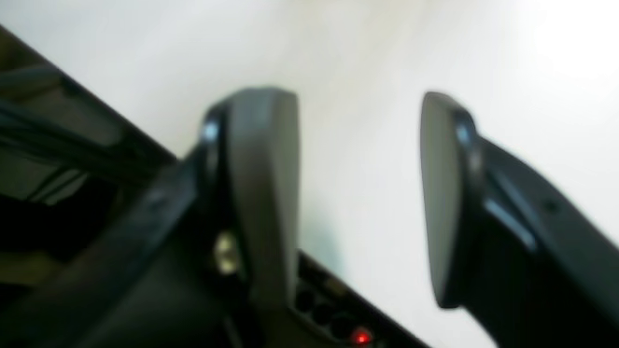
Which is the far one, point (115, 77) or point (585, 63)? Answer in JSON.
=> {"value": "point (115, 77)"}
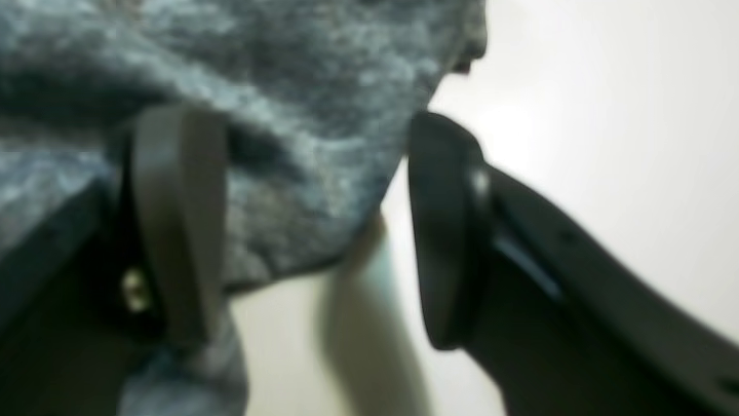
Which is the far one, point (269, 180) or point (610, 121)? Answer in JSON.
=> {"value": "point (610, 121)"}
